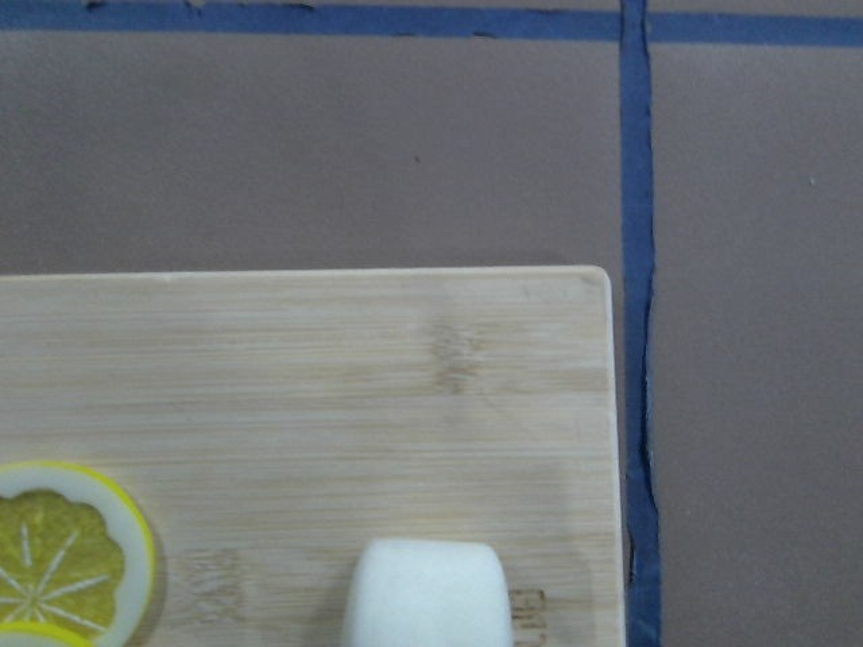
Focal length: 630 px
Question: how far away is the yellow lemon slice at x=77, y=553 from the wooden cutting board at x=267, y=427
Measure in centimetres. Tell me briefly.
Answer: Approximately 5.6 centimeters.

